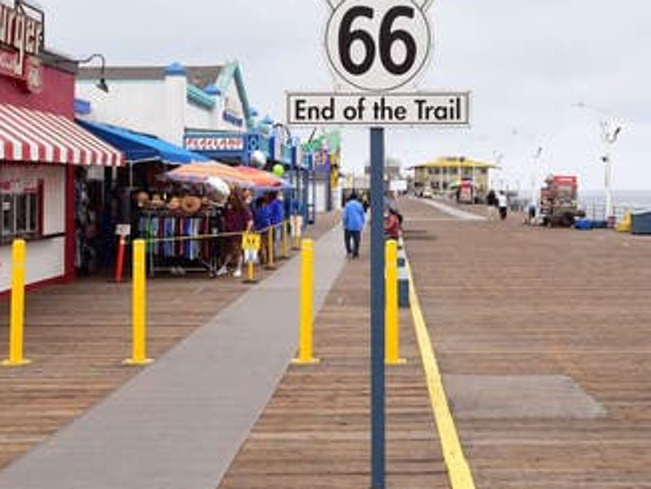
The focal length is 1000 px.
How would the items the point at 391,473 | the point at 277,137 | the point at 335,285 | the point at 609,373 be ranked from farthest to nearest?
1. the point at 277,137
2. the point at 335,285
3. the point at 609,373
4. the point at 391,473

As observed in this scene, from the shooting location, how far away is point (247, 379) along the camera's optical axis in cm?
949

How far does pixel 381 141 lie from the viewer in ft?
18.5

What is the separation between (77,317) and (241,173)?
882 cm

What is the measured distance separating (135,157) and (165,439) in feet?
44.7

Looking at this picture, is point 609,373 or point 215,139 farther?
point 215,139

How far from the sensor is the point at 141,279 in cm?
1081

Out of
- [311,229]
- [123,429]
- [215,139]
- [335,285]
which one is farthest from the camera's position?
[311,229]

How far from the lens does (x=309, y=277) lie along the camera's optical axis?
35.1 feet

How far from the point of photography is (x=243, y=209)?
72.5ft

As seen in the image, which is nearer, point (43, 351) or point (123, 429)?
point (123, 429)

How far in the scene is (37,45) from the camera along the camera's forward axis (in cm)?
1695

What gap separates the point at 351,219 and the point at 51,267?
915 cm

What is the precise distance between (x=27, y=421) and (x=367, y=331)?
5449 millimetres

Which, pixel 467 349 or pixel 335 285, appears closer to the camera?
pixel 467 349

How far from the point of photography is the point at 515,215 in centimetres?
6590

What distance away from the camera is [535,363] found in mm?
10516

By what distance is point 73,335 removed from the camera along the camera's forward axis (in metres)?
12.5

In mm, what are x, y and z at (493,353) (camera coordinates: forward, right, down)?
(11199, 1899, 1231)

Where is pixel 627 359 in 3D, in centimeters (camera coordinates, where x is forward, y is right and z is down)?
(1066, 327, 125)

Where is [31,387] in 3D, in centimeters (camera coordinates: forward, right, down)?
(926, -267, 130)

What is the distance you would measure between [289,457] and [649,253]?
23.7 meters

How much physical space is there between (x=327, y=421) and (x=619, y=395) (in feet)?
9.11
